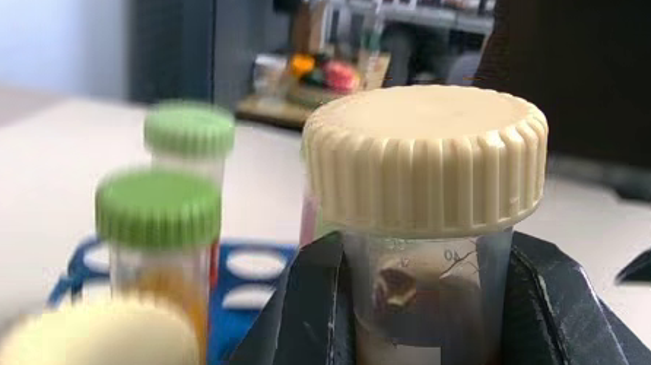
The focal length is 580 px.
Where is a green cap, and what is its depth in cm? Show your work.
Pixel: (151, 208)
Edge pixels: (95, 209), (219, 209)
Span in the image = 219 - 95 = 124 px
Actual span ~ 3.3 cm
Depth = focal length * actual span / span in the image = 580 * 3.3 / 124 = 15.4 cm
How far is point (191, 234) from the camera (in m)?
0.16
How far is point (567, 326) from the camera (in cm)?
6.7
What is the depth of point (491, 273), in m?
0.08
